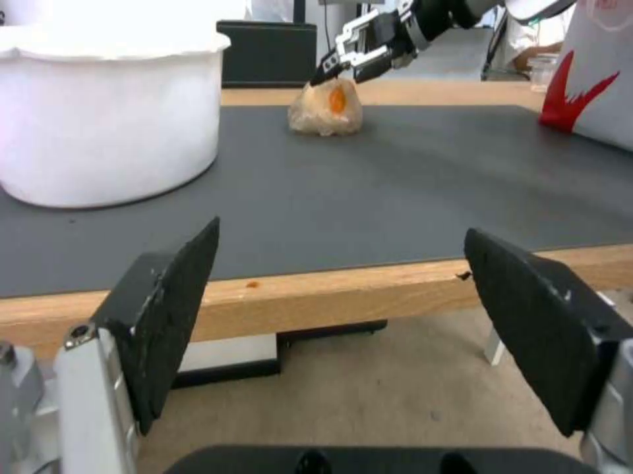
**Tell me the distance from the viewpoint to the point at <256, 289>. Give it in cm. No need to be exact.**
22 cm

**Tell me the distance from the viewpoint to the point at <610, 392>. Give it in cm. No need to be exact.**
7 cm

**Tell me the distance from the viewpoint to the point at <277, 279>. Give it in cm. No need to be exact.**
22 cm

